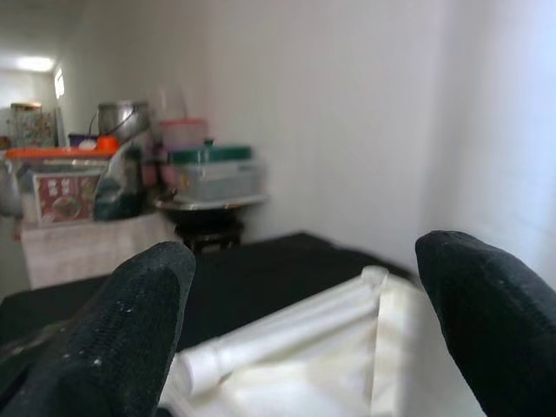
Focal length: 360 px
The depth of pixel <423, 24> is 74.5 centimeters.
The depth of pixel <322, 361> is 48.2 centimeters.
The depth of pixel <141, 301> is 6.8 centimeters.
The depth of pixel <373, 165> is 86.3 centimeters.
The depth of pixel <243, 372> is 45.1 centimeters.
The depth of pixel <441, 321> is 8.6 centimeters.
